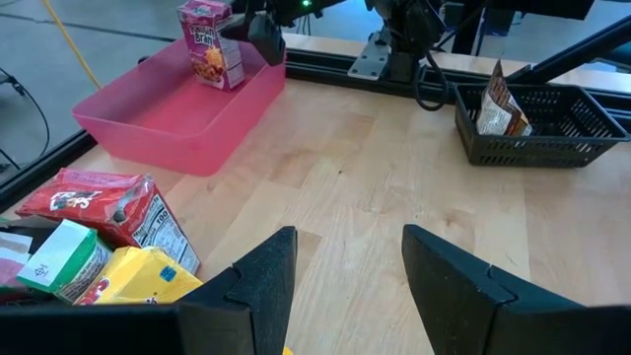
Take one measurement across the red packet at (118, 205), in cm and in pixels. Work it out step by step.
Actual size: about 4.4 cm
Endpoints: (107, 240), (129, 174)
Size in pixels = sqrt((129 - 107)^2 + (240 - 174)^2) = 70 px
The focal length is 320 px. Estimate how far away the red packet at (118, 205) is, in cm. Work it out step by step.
Depth = focal length * actual size / size in pixels = 320 * 4.4 / 70 = 20.1 cm
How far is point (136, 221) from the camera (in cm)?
19.8
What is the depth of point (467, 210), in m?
0.331
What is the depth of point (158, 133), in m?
0.342
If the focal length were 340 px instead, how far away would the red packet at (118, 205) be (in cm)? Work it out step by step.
Depth = focal length * actual size / size in pixels = 340 * 4.4 / 70 = 21.4 cm
